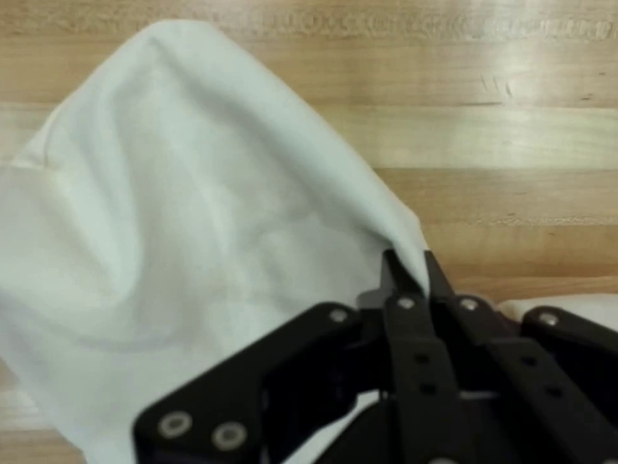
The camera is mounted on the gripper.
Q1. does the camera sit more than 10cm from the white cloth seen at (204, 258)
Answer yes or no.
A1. Yes

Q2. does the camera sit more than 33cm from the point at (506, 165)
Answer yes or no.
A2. No

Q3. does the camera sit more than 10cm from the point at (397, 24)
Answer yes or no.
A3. Yes

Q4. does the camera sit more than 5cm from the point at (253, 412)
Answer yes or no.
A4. Yes

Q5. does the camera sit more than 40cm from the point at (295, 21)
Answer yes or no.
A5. No

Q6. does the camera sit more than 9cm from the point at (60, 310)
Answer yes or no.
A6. Yes

